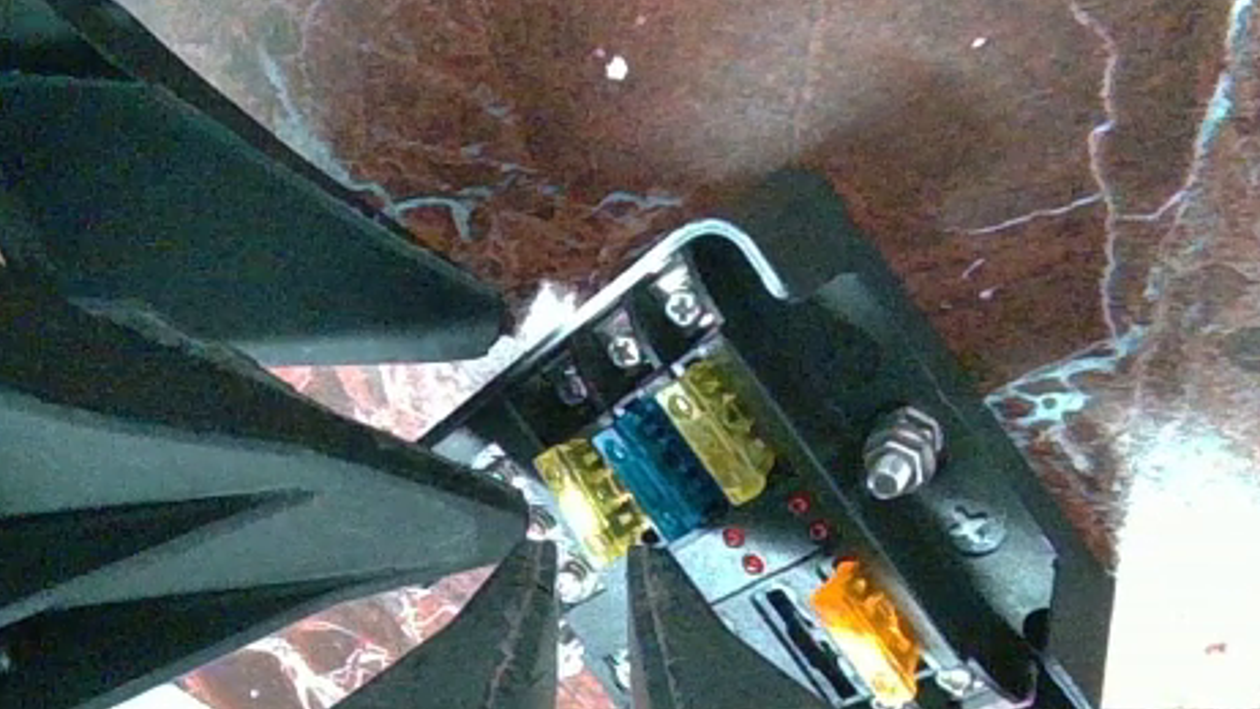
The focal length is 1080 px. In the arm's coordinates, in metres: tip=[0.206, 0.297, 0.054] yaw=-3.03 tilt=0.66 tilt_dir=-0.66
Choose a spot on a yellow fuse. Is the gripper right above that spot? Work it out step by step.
Yellow fuse: pixel (593, 497)
Spot straight below the gripper: (592, 533)
Gap right in the image ~ 0.000 m
Gap up in the image ~ 0.005 m
Image right, in the arm's axes = (cos(yaw), sin(yaw)) = (cos(-3.03), sin(-3.03)) = (-0.994, -0.111)
Image up, in the arm's axes = (-sin(yaw), cos(yaw)) = (0.111, -0.994)
Move = gap right * image right + gap up * image up = 0.000 * (-0.994, -0.111) + 0.005 * (0.111, -0.994) = (0.001, -0.005) m
Target = tip + move = (0.206, 0.297) + (0.001, -0.005) = (0.207, 0.292) m
Length of the move = sqrt(0.001**2 + (-0.005)**2) = 0.005 m
Lined up (within 0.02 m)? 0.005 < 0.02, so yes
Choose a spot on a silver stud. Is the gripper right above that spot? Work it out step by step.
Silver stud: pixel (904, 448)
Spot straight below the gripper: (592, 533)
Gap right in the image ~ 0.040 m
Gap up in the image ~ 0.017 m
Image right, in the arm's axes = (cos(yaw), sin(yaw)) = (cos(-3.03), sin(-3.03)) = (-0.994, -0.111)
Image up, in the arm's axes = (-sin(yaw), cos(yaw)) = (0.111, -0.994)
Move = gap right * image right + gap up * image up = 0.040 * (-0.994, -0.111) + 0.017 * (0.111, -0.994) = (-0.038, -0.021) m
Target = tip + move = (0.206, 0.297) + (-0.038, -0.021) = (0.168, 0.276) m
Length of the move = sqrt((-0.038)**2 + (-0.021)**2) = 0.043 m
Lined up (within 0.02 m)? 0.043 >= 0.02, so no
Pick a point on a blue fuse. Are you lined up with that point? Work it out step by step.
Blue fuse: pixel (655, 467)
Spot straight below the gripper: (592, 533)
Gap right in the image ~ 0.008 m
Gap up in the image ~ 0.011 m
Image right, in the arm's axes = (cos(yaw), sin(yaw)) = (cos(-3.03), sin(-3.03)) = (-0.994, -0.111)
Image up, in the arm's axes = (-sin(yaw), cos(yaw)) = (0.111, -0.994)
Move = gap right * image right + gap up * image up = 0.008 * (-0.994, -0.111) + 0.011 * (0.111, -0.994) = (-0.007, -0.012) m
Target = tip + move = (0.206, 0.297) + (-0.007, -0.012) = (0.199, 0.285) m
Length of the move = sqrt((-0.007)**2 + (-0.012)**2) = 0.014 m
Lined up (within 0.02 m)? 0.014 < 0.02, so yes
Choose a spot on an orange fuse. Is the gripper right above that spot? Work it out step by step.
Orange fuse: pixel (865, 623)
Spot straight below the gripper: (592, 533)
Gap right in the image ~ 0.041 m
Gap up in the image ~ -0.005 m
Image right, in the arm's axes = (cos(yaw), sin(yaw)) = (cos(-3.03), sin(-3.03)) = (-0.994, -0.111)
Image up, in the arm's axes = (-sin(yaw), cos(yaw)) = (0.111, -0.994)
Move = gap right * image right + gap up * image up = 0.041 * (-0.994, -0.111) + (-0.005) * (0.111, -0.994) = (-0.041, 0.000) m
Target = tip + move = (0.206, 0.297) + (-0.041, 0.000) = (0.165, 0.297) m
Length of the move = sqrt((-0.041)**2 + 0.000**2) = 0.041 m
Lined up (within 0.02 m)? 0.041 >= 0.02, so no
